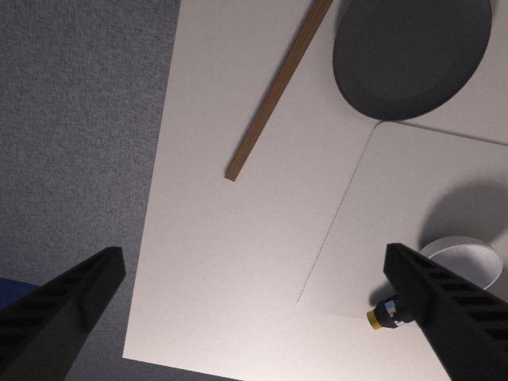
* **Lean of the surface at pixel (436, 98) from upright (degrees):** 67
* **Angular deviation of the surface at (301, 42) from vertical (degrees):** 89
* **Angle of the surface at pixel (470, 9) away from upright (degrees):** 71
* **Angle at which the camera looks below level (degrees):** 56
